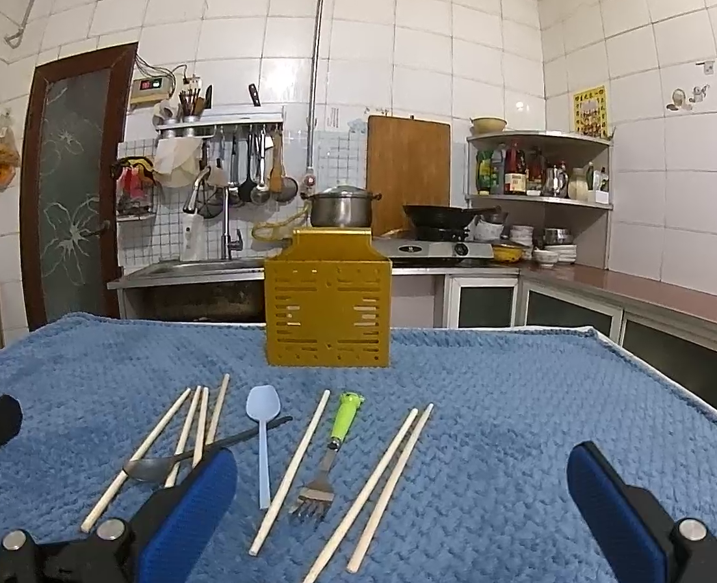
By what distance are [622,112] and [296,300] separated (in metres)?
1.878

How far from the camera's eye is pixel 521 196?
177.0 centimetres

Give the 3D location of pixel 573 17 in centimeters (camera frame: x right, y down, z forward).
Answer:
(116.2, -162.7, 166.4)

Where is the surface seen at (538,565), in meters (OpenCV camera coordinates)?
(0.100, 0.156, 0.173)

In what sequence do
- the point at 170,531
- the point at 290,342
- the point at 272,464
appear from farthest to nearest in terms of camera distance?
1. the point at 290,342
2. the point at 272,464
3. the point at 170,531

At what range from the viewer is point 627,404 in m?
0.359

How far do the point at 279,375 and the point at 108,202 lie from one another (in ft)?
5.681

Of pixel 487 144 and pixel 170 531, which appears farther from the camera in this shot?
pixel 487 144

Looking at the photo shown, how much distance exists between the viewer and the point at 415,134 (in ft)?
6.219

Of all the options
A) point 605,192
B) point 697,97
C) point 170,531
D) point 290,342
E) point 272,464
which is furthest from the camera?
point 605,192

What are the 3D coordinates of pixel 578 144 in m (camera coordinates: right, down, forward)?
(1.060, -0.759, 1.675)

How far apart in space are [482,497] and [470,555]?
0.188 ft

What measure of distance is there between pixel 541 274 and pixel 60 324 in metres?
1.461

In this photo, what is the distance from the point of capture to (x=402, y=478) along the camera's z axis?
0.268 meters

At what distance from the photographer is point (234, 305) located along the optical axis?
1.381m

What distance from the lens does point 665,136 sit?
4.114 ft

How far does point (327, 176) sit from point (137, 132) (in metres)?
0.983

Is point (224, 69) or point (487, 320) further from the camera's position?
point (224, 69)

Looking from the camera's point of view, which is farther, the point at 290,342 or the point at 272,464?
the point at 290,342

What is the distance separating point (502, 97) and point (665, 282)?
1344 millimetres

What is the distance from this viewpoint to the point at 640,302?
91.2 cm

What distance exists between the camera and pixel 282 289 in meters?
0.475

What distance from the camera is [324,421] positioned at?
1.159 feet
